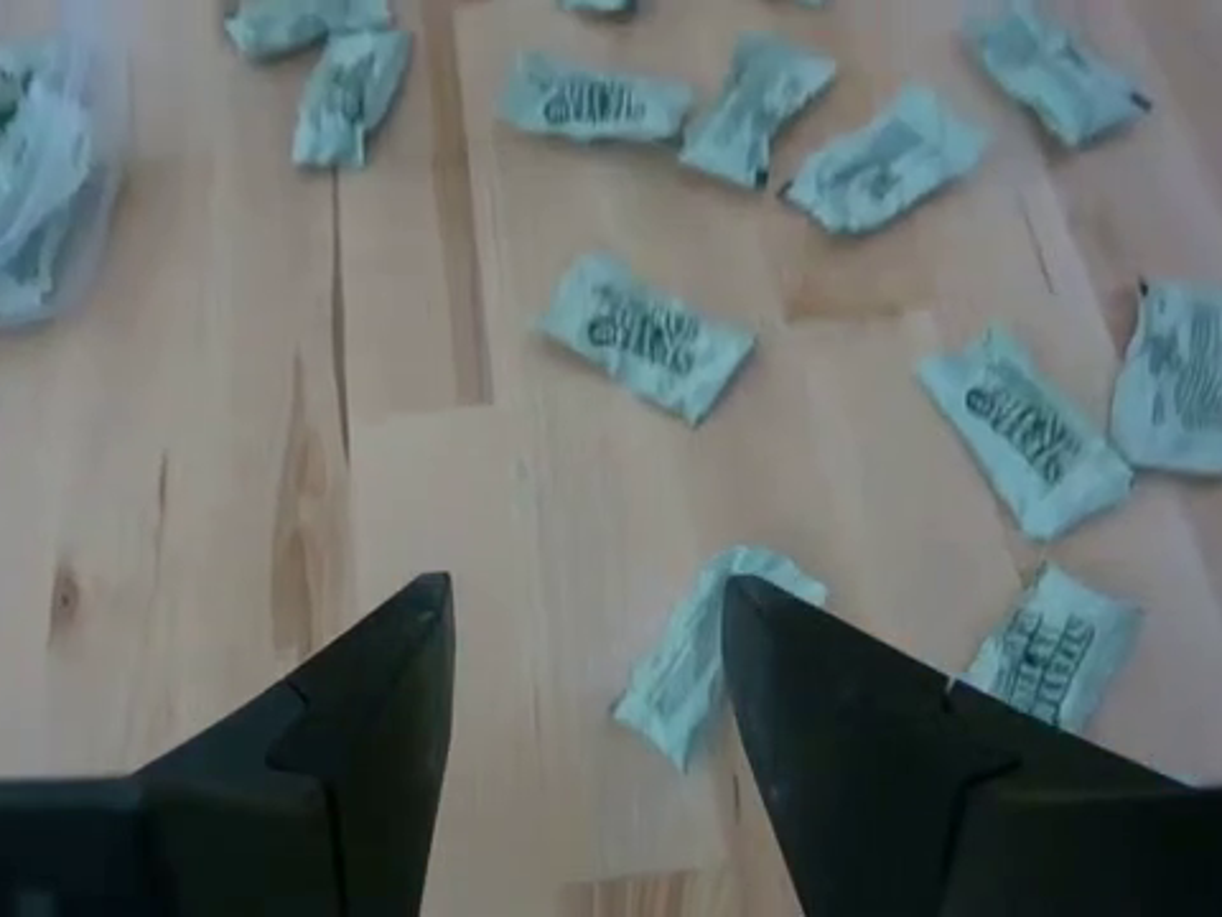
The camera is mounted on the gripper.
If you average the pixel positions of the packet seen at [670, 352] and the pale green paper sachet seen at [1050, 459], is the result to the left or right of the packet seen at [670, 352]?
Right

Would a block dropped immediately to the image-left of the packet seen at [670, 352] crowd the space between the packet seen at [670, 352] and the pale green paper sachet seen at [1050, 459]?
No

